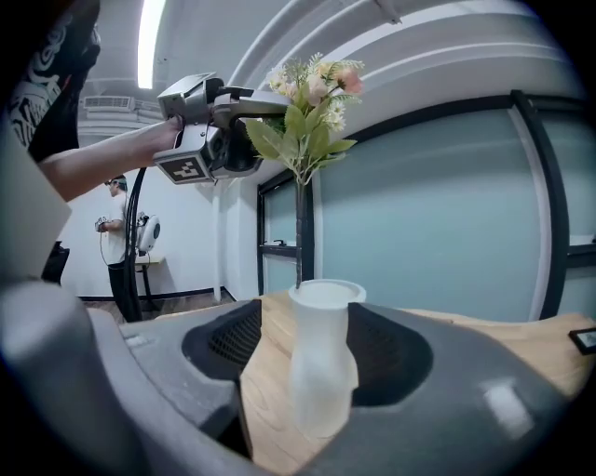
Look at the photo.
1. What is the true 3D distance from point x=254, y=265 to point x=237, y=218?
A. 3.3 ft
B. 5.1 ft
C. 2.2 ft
C
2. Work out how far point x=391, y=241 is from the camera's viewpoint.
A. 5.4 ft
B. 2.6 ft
B
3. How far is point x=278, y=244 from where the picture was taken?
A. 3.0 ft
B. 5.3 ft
B
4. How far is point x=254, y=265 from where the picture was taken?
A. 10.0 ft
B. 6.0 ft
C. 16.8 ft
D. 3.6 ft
B
